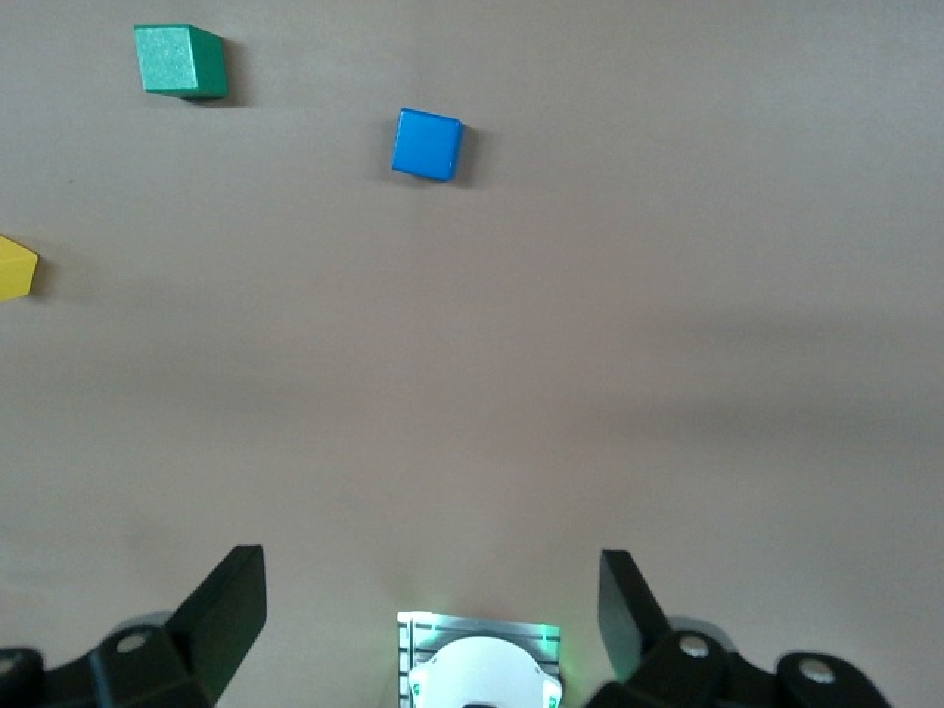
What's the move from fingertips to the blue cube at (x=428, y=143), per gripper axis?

Left by 2.5 cm, up by 19.9 cm and forward by 33.3 cm

